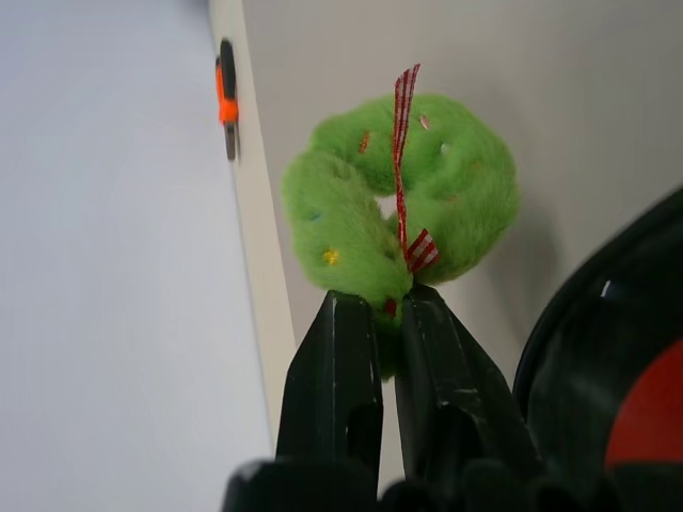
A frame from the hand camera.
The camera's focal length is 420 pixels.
**Question:** Estimate the camera's range to pixel (413,342). A rough figure will do. Reply in plain English.
**Answer:** Somewhere near 7 cm.

**Question:** the depth at pixel (365,142)? A rough figure will do. Reply in plain English.
**Answer:** About 11 cm from the camera.

**Question:** Tell me the distance from the camera to pixel (145,492). A rough figure will do. Reply in plain English.
**Answer:** That's 52 cm.

**Question:** Work out how far pixel (238,410) is from the camera's viewpoint. A rough figure will do. Reply in plain English.
**Answer:** I'd estimate 57 cm.

**Question:** What's the depth of pixel (474,233) in this frame? A rough figure will do. Reply in plain English.
**Answer:** Depth: 10 cm.

**Question:** Give the 3D distance separating pixel (347,226) and pixel (474,233). A rough figure will do. Reply in plain English.
**Answer:** It comes to 3 cm.

**Question:** Distance of pixel (138,436) from the lens? A rough figure will do. Reply in plain English.
**Answer:** I'd estimate 53 cm.

